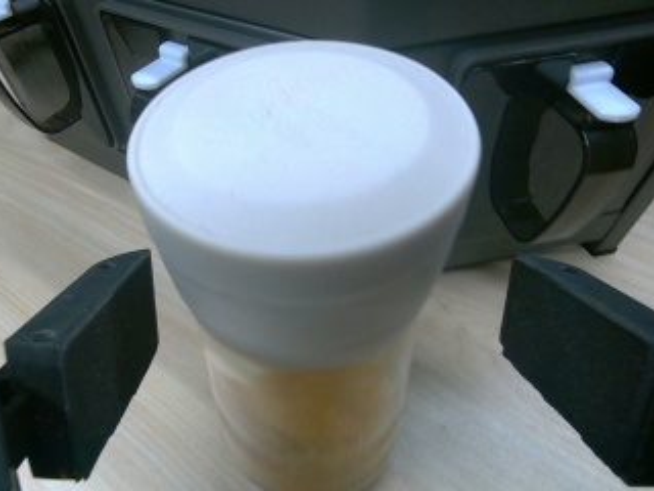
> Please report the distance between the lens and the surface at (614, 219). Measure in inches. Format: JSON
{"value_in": 7.5}
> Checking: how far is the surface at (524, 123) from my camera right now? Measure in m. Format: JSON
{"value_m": 0.141}
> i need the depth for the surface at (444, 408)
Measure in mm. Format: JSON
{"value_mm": 164}
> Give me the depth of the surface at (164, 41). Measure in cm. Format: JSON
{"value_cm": 14.5}
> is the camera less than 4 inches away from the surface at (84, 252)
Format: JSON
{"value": false}
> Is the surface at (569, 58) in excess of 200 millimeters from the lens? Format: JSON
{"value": false}
